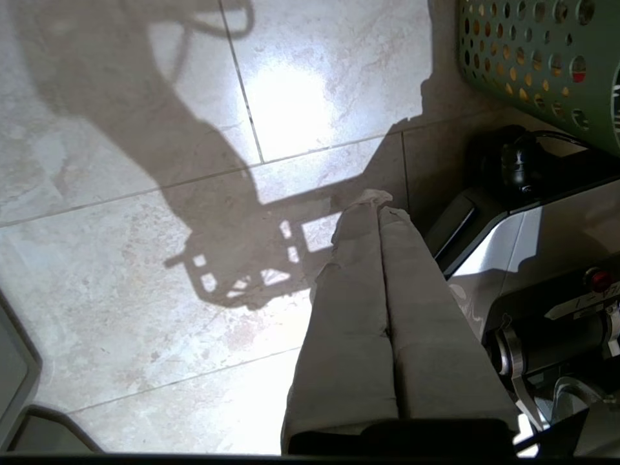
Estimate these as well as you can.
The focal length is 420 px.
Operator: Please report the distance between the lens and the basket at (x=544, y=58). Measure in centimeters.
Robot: roughly 37.5 centimeters
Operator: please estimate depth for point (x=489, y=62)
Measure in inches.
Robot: roughly 19.5 inches
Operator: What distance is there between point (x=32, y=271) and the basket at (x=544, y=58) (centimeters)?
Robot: roughly 73.7 centimeters
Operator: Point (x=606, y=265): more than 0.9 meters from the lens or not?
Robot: no
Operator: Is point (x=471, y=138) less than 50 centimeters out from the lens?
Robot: no
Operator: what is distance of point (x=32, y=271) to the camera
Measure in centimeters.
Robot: roughly 67.0 centimeters
